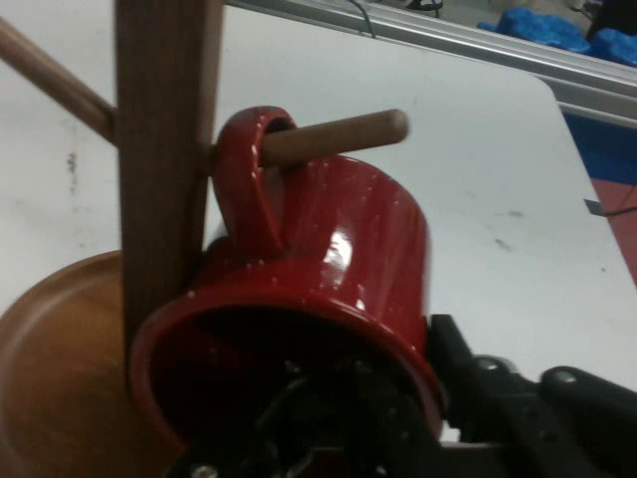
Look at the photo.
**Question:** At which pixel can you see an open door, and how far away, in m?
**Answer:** No open door in view, so I can't say.

**Question:** Can the camera see the wooden mug tree right now? Yes or no?
**Answer:** Yes

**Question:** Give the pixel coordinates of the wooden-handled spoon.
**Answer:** I can't spot any wooden-handled spoon.

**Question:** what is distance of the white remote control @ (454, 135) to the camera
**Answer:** I can't answer that: there isn't a white remote control in the photo.

